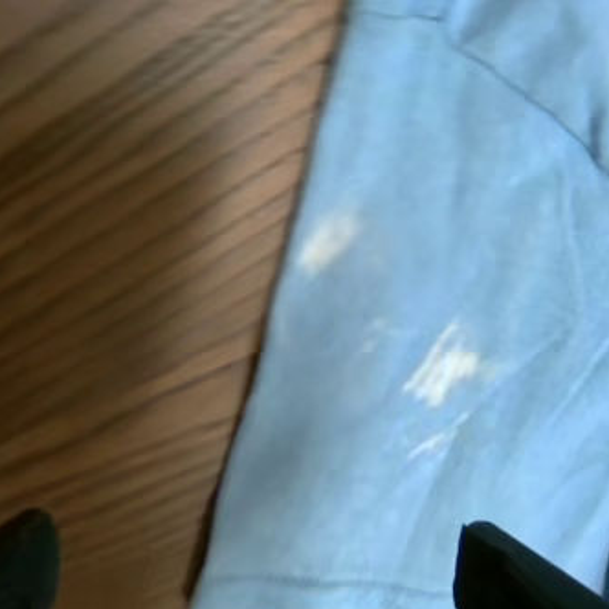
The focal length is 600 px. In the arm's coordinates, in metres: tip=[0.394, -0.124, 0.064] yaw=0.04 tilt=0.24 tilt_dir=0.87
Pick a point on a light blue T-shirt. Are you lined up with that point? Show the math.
Light blue T-shirt: at (556, 360)
Spot straight below the gripper: (217, 382)
Error right in the picture ~ 0.102 m
Error up in the picture ~ 0.002 m
Picture right, in the arm's axes = (cos(yaw), sin(yaw)) = (cos(0.04), sin(0.04)) = (0.999, 0.040)
Picture up, in the arm's axes = (-sin(yaw), cos(yaw)) = (-0.040, 0.999)
Move = error right * picture right + error up * picture up = 0.102 * (0.999, 0.040) + 0.002 * (-0.040, 0.999) = (0.102, 0.006) m
Target = tip + move = (0.394, -0.124) + (0.102, 0.006) = (0.496, -0.118) m
Length of the move = sqrt(0.102**2 + 0.006**2) = 0.102 m
Lined up (within 0.02 m)? 0.102 >= 0.02, so no
